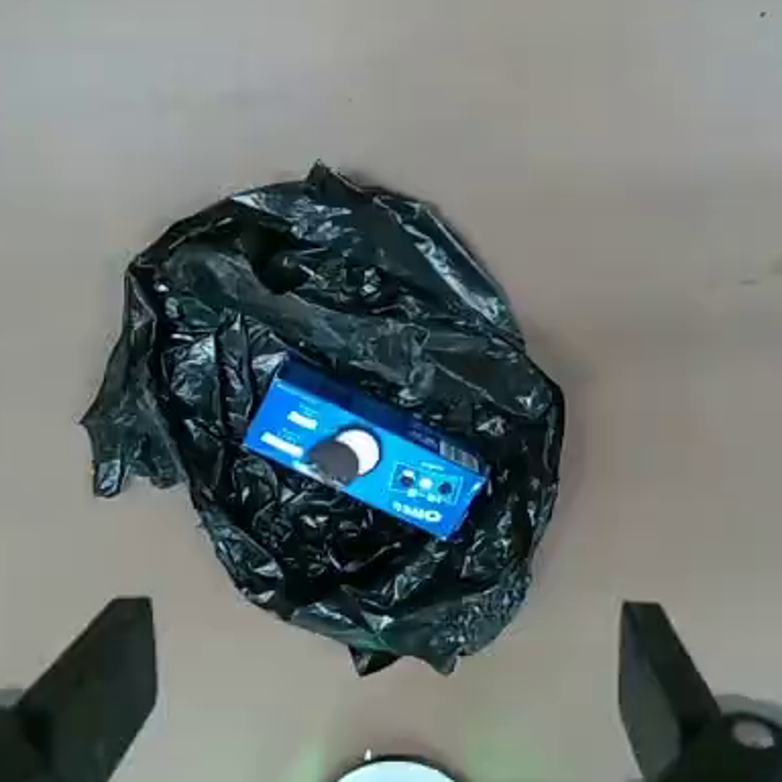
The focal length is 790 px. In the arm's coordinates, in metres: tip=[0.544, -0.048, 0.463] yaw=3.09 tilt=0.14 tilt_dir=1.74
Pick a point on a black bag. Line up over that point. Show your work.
Black bag: at (337, 296)
Going straight down, the gripper lands at: (412, 285)
Error right in the image ≈ -0.050 m
Error up in the image ≈ -0.006 m
Image right, in the arm's axes = (cos(yaw), sin(yaw)) = (cos(3.09), sin(3.09)) = (-0.999, 0.052)
Image up, in the arm's axes = (-sin(yaw), cos(yaw)) = (-0.052, -0.999)
Move = error right · image right + error up · image up = -0.050 · (-0.999, 0.052) + (-0.006) · (-0.052, -0.999) = (0.050, 0.003) m
New position = tip + move = (0.544, -0.048) + (0.050, 0.003) = (0.594, -0.045) m
Length of the move = √(0.050² + 0.003²) = 0.050 m
Lined up to begin with (within 0.02 m)? 0.050 ≥ 0.02, so no
